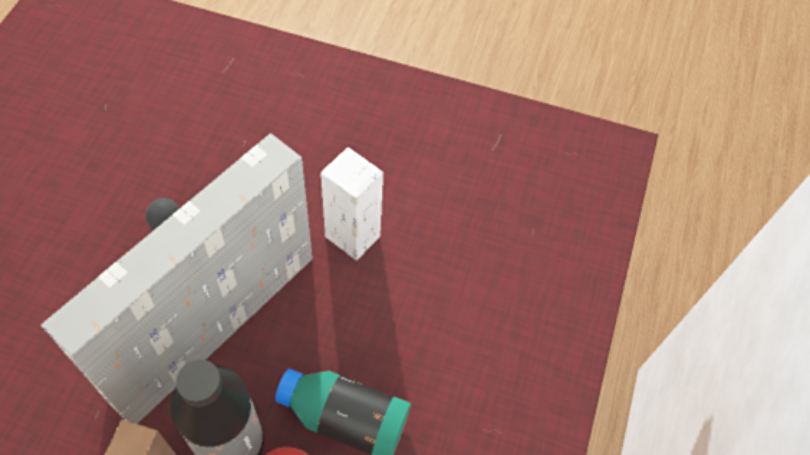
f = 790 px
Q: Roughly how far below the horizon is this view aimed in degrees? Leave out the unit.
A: 60
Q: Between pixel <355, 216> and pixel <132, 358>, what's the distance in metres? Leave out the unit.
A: 0.225
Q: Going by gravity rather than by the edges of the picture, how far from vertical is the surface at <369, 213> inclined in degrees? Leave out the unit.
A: 0
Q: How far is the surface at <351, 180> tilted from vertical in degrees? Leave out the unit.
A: 90
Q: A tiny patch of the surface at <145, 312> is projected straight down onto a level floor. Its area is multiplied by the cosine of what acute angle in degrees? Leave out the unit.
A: 90
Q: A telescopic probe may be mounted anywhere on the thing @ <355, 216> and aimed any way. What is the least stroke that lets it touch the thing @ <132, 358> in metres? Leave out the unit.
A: 0.027
